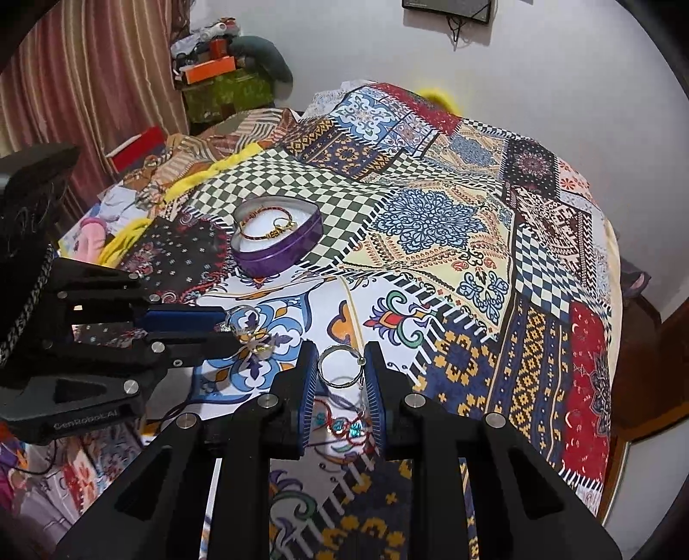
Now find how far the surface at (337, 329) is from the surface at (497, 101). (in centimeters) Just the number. 132.1
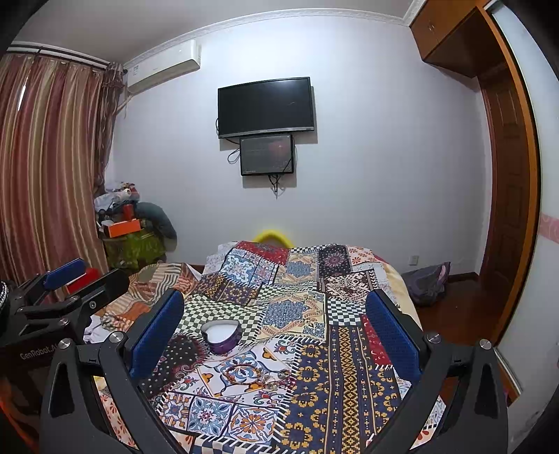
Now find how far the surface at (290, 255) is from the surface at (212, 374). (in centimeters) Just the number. 75.0
